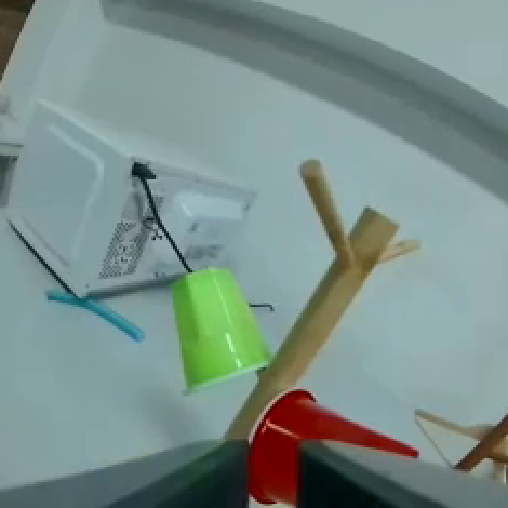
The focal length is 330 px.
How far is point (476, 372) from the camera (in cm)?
81.5
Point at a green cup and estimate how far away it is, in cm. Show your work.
Position in the image: (219, 336)
Edge pixels: (178, 336), (252, 311)
Size in the image = √((252 − 178)² + (336 − 311)²) = 78 px
Real size ≈ 5.3 cm
Depth = focal length × real size ÷ size in the image = 330 × 5.3 ÷ 78 = 22.4 cm
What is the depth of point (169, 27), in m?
1.04
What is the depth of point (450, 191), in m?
0.80
